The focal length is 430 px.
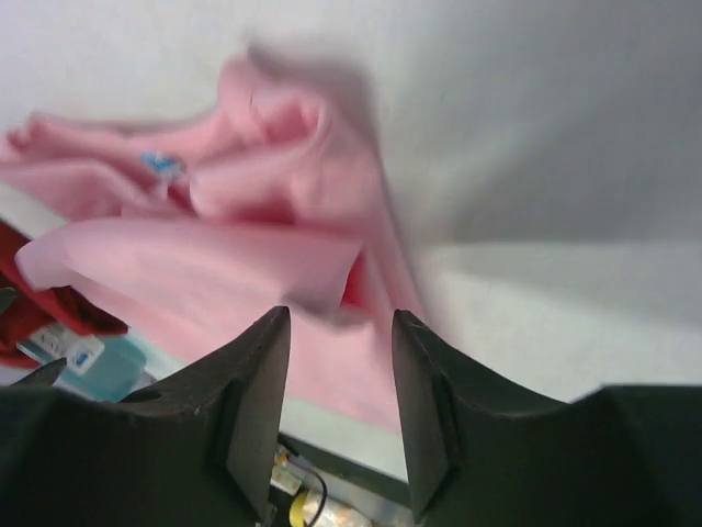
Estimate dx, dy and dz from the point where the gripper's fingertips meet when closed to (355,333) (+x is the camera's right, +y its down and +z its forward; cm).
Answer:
(0.6, 0.9, 2.2)

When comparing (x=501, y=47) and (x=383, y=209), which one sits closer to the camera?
(x=501, y=47)

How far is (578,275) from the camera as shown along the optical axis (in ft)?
0.44

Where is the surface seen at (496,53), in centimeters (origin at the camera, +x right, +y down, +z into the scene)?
(3.3, -4.7, 9.6)

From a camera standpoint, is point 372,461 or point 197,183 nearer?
point 197,183

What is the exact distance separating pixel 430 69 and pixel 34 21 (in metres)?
0.16

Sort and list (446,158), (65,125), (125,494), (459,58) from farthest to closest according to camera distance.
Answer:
1. (65,125)
2. (446,158)
3. (459,58)
4. (125,494)

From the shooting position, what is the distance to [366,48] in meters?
0.11

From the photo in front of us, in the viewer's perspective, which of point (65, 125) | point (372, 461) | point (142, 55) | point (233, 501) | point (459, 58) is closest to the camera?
point (233, 501)

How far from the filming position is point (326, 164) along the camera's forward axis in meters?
0.14

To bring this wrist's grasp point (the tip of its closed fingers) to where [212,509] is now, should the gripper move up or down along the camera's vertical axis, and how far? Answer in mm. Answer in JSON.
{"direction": "down", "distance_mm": 22}

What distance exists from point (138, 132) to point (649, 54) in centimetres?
18.3

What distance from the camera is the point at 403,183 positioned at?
139 mm

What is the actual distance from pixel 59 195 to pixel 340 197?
0.19 meters

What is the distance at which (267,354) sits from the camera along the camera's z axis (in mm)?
103

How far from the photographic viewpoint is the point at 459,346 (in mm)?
201

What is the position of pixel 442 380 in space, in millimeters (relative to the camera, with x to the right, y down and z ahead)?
(18, 23, 83)

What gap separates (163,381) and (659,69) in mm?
114

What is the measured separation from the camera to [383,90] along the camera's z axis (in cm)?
11.6

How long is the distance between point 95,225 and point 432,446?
0.632ft

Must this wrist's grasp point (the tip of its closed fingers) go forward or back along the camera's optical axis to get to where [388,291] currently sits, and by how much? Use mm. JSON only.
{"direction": "forward", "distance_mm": 25}

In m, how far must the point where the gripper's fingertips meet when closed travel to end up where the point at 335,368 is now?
0.07

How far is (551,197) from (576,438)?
92 mm

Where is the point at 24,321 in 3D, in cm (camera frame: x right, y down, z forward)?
(-37.4, 6.8, 49.2)

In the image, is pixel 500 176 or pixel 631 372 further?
pixel 631 372

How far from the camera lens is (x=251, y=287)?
0.530ft

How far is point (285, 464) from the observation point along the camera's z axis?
0.84 m
